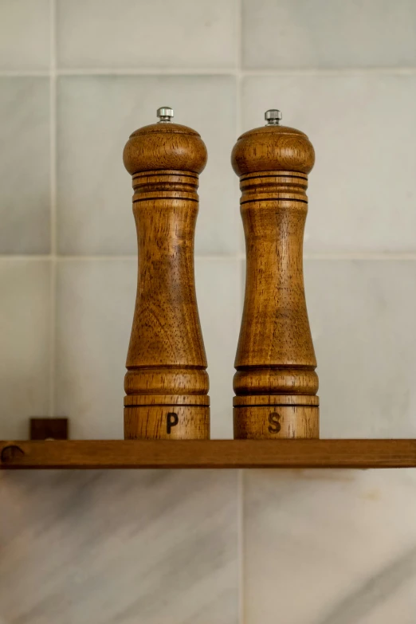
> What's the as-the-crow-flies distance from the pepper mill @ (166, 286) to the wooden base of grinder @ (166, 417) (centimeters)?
Estimated: 8.9 cm.
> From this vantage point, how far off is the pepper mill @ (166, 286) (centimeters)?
86.7 cm from the camera.
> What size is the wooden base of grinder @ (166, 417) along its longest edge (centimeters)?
Best guess, 5.4 cm.
